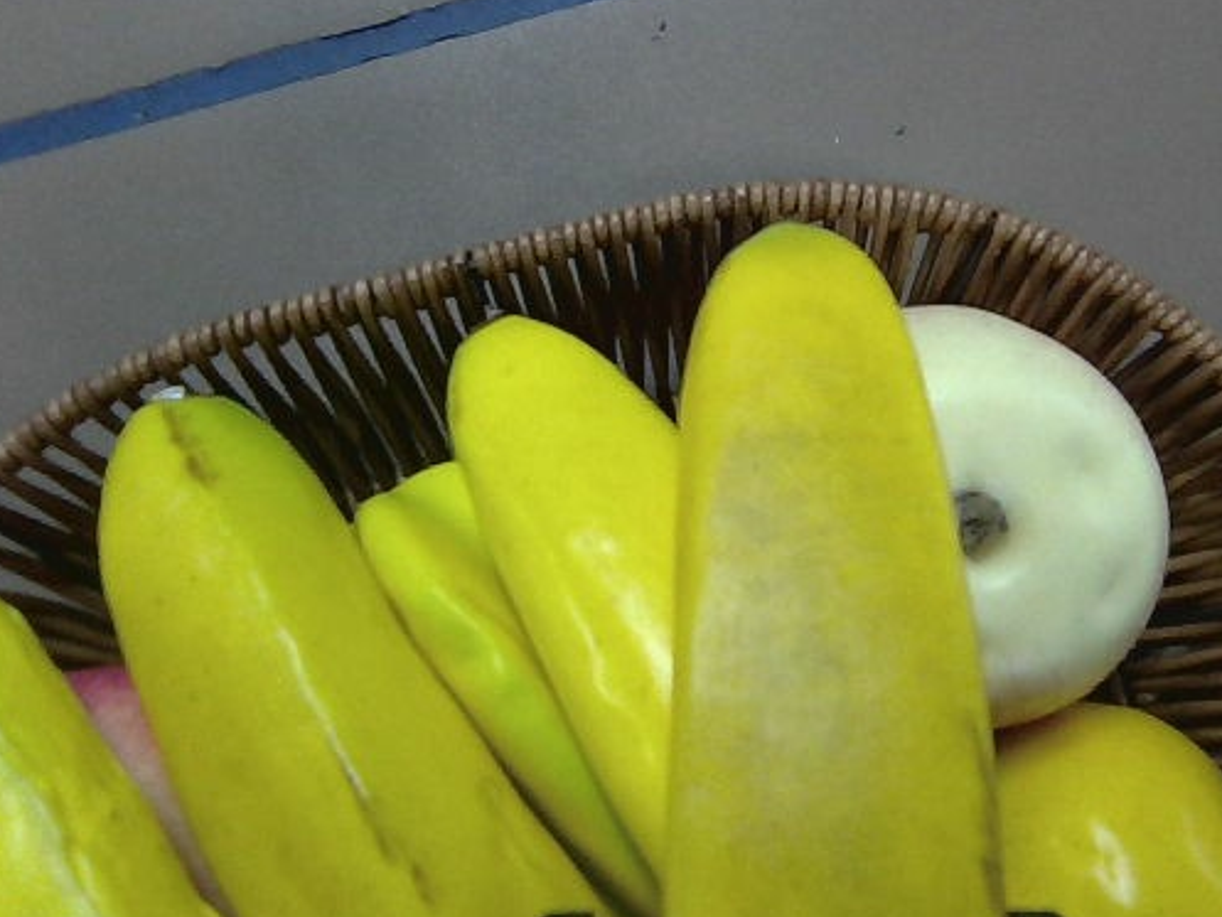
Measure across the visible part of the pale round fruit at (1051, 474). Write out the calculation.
True size ≈ 6.3 cm
Edge pixels: (1018, 322), (1097, 685)
Size in pixels = √((1097 - 1018)² + (685 - 322)²) = 371 px
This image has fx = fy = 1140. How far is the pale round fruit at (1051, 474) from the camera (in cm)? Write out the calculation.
Depth = focal length × true size / size in pixels = 1140 × 6.3 / 371 = 19.4 cm
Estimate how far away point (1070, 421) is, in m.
0.189
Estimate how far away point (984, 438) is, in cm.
18.6
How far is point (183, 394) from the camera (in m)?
0.217
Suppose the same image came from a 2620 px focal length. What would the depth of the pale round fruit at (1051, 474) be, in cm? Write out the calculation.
Depth = focal length × true size / size in pixels = 2620 × 6.3 / 371 = 44.5 cm
